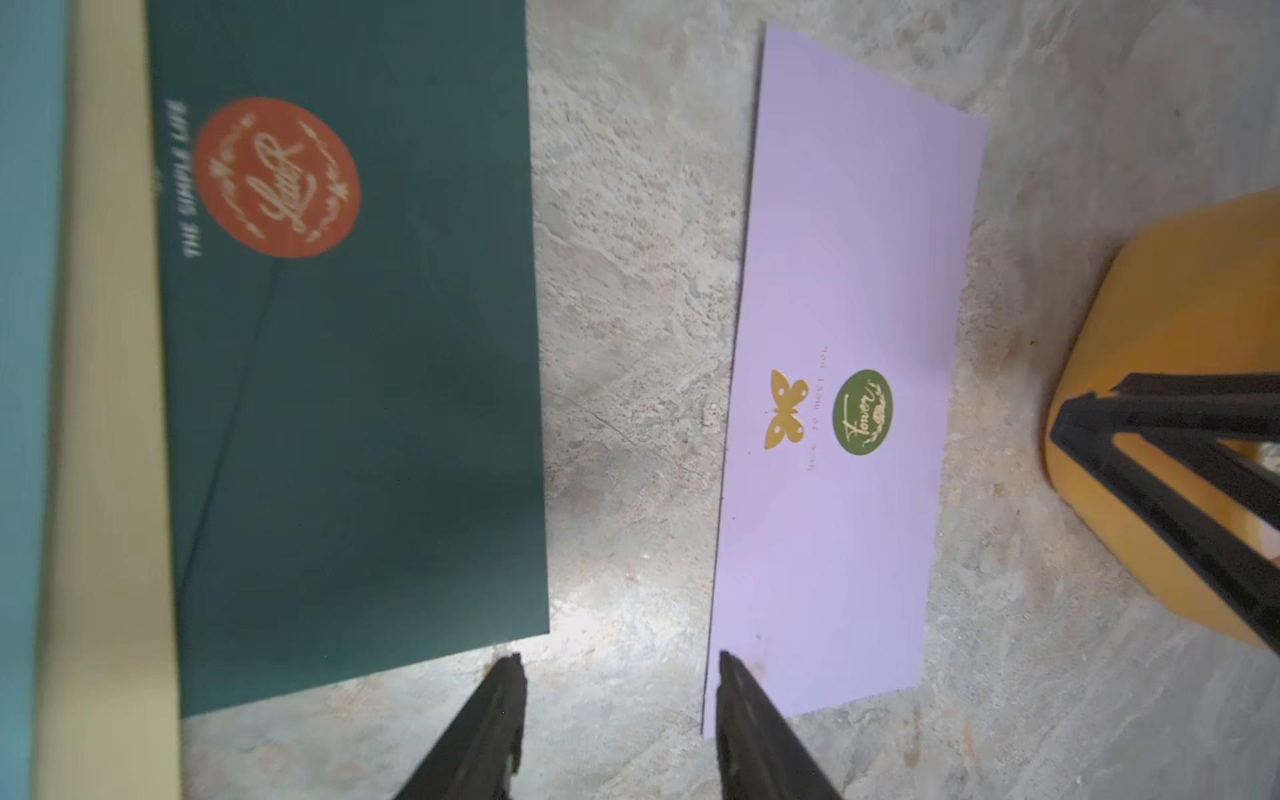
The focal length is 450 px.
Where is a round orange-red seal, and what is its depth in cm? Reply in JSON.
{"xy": [277, 181], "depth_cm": 9.4}
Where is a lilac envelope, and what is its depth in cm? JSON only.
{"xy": [869, 159], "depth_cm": 15.6}
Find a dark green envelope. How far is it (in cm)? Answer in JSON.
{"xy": [353, 362], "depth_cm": 10.4}
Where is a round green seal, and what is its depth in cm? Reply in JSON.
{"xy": [864, 398], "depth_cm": 16.8}
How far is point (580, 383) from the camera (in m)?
0.126
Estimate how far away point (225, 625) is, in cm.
10.1
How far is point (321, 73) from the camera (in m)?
0.095
